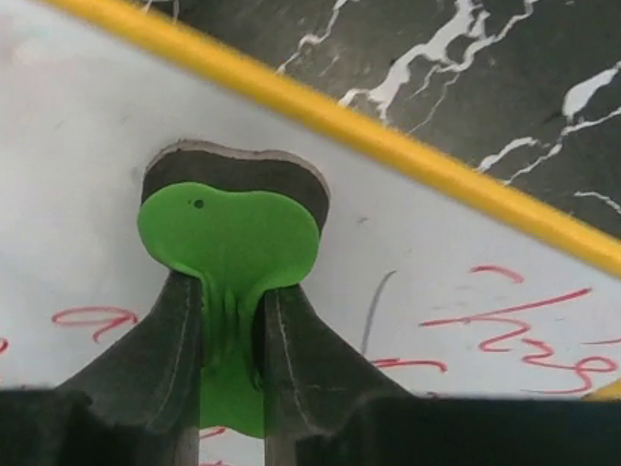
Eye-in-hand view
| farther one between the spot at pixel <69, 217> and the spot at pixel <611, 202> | The spot at pixel <611, 202>. |
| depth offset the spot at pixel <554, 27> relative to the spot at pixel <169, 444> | 8.1 inches. |
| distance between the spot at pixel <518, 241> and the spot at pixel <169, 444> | 4.3 inches. |
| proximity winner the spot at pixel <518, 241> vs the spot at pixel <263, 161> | The spot at pixel <263, 161>. |
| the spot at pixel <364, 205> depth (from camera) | 5.8 inches. |
